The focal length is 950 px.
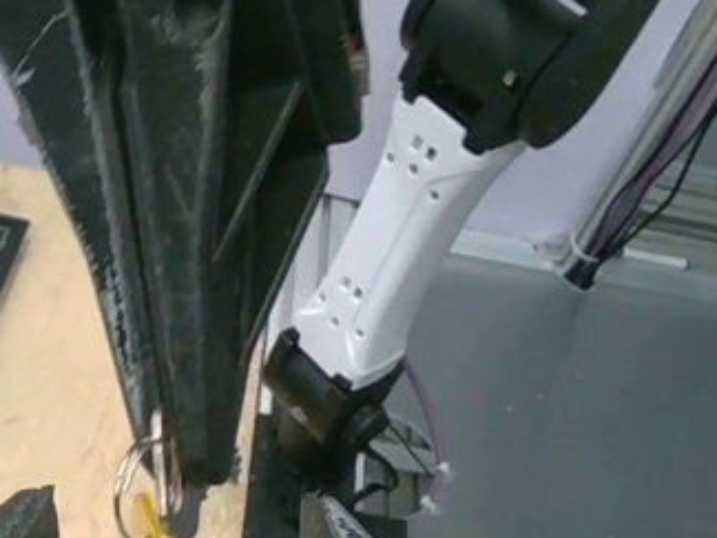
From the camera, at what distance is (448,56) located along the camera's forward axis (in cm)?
50.3

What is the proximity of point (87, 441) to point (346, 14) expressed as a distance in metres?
0.58

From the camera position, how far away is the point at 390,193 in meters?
0.56

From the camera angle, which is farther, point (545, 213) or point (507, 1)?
point (545, 213)

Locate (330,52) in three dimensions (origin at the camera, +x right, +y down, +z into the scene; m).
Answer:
(-0.006, -0.042, 0.193)

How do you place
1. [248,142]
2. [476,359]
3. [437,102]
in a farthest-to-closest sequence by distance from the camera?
[476,359]
[437,102]
[248,142]

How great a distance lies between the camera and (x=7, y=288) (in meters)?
0.79

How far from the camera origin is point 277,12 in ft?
0.58

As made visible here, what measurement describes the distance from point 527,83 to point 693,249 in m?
0.63

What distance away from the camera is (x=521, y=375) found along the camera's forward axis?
0.87 m

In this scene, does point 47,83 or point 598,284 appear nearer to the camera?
point 47,83

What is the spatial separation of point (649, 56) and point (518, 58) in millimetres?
390

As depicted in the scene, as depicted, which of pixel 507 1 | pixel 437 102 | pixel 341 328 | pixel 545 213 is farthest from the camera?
pixel 545 213

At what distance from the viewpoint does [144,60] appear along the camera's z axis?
0.495ft

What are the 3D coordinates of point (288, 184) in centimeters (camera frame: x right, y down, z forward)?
(-1.5, -1.7, 19.9)

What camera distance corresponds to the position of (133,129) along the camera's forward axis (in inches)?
6.06

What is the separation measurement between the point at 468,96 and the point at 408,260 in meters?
0.11

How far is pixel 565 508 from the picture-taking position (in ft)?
2.56

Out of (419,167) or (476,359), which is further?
(476,359)

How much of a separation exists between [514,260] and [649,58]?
8.90 inches

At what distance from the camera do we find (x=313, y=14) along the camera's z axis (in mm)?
187

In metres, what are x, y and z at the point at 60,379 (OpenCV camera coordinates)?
(-0.240, 0.089, 0.740)

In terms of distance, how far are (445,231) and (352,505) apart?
255 millimetres
